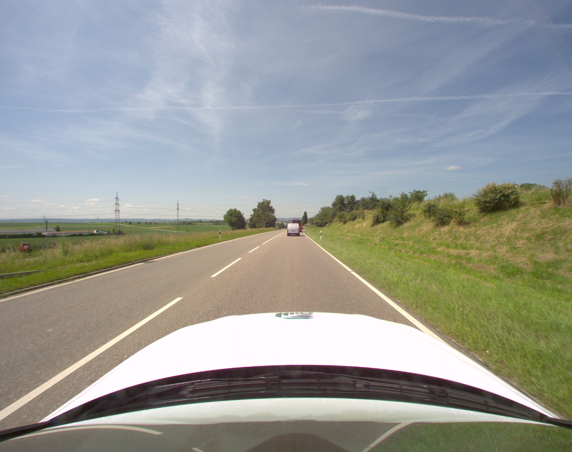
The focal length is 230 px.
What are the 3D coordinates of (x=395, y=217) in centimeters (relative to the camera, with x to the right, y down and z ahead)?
(907, -74, 1886)

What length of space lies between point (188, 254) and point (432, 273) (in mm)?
11021

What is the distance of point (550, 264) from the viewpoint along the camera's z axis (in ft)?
20.1

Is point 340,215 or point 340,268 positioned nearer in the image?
point 340,268

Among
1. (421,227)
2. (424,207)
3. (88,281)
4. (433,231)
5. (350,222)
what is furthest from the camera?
(350,222)

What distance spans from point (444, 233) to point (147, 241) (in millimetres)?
17016

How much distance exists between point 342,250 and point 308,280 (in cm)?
599

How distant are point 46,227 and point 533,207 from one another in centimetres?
3089

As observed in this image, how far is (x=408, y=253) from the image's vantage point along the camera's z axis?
12.3 metres

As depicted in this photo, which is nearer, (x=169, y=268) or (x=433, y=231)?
(x=169, y=268)

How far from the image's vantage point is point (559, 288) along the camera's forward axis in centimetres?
497

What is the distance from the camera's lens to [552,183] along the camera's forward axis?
8.38 m

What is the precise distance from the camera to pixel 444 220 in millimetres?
12840

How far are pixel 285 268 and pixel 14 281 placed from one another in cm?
711

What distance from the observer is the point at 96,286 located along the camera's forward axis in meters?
6.03

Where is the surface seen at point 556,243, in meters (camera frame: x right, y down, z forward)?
(8.08, 0.52, 6.71)

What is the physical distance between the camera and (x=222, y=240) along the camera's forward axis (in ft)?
72.7

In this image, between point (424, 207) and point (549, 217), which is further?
point (424, 207)

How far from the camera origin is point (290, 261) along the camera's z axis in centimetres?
966

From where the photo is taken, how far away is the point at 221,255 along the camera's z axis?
38.4 ft

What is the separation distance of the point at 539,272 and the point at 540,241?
194 centimetres

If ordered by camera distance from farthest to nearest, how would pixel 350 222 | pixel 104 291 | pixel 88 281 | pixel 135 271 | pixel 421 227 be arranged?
pixel 350 222 → pixel 421 227 → pixel 135 271 → pixel 88 281 → pixel 104 291

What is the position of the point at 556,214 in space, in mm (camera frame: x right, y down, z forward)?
(9493, -399, 7877)
